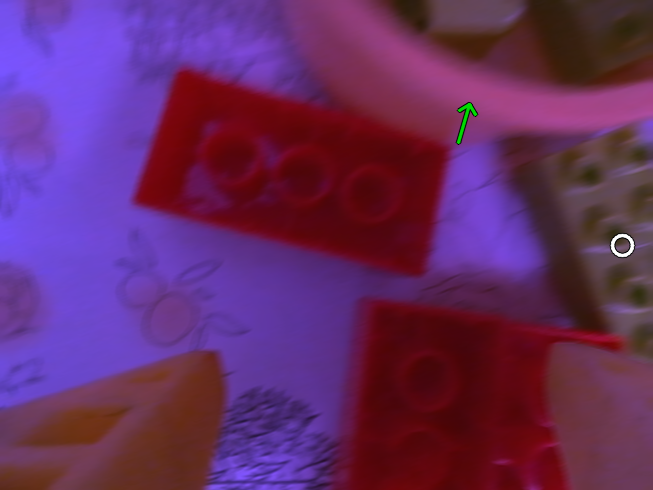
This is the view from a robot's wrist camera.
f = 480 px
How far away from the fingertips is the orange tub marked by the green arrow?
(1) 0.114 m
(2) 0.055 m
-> (2)
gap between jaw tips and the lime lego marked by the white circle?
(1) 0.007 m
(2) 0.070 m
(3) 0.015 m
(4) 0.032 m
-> (2)
